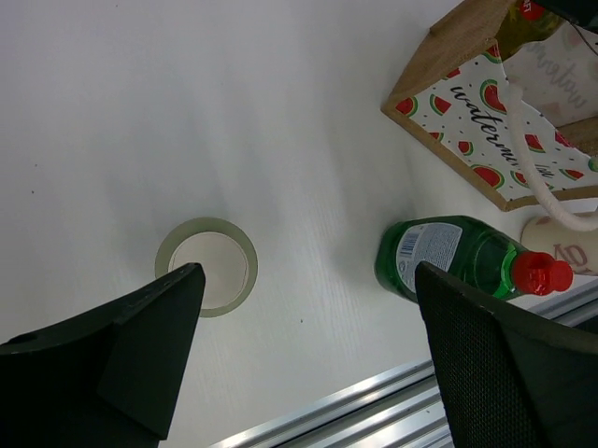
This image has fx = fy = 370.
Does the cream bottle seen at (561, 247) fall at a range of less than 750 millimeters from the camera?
yes
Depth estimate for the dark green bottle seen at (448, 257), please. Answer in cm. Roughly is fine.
31 centimeters
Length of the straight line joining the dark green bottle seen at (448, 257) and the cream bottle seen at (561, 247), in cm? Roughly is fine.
23 centimeters
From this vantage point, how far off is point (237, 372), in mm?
368 millimeters
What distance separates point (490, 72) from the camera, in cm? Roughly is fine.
31 centimeters
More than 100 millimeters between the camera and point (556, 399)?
no
